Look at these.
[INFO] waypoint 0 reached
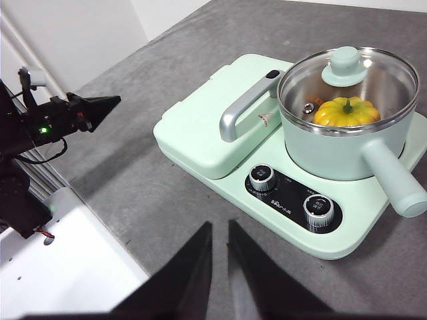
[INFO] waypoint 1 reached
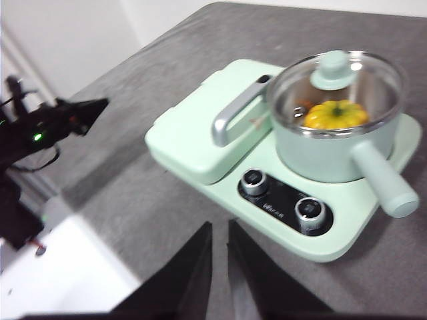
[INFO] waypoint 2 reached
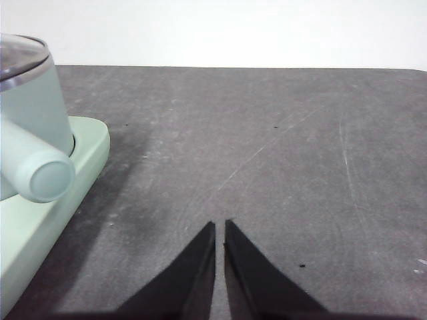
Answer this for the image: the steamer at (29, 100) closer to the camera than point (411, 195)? yep
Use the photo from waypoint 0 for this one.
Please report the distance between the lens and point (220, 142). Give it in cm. 43.4 centimeters from the camera.
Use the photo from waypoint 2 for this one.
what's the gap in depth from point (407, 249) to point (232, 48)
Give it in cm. About 40.4 centimeters.
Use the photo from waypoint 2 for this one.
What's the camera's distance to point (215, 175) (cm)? Approximately 35.1 centimeters.
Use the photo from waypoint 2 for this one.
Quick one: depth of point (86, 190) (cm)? Its depth is about 28.6 centimeters.
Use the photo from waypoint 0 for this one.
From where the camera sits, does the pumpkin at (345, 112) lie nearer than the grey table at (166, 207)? yep
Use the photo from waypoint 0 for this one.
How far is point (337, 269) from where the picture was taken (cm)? It's 36.5 centimeters away.
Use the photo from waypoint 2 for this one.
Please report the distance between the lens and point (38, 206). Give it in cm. Maybe 22.7 centimeters.
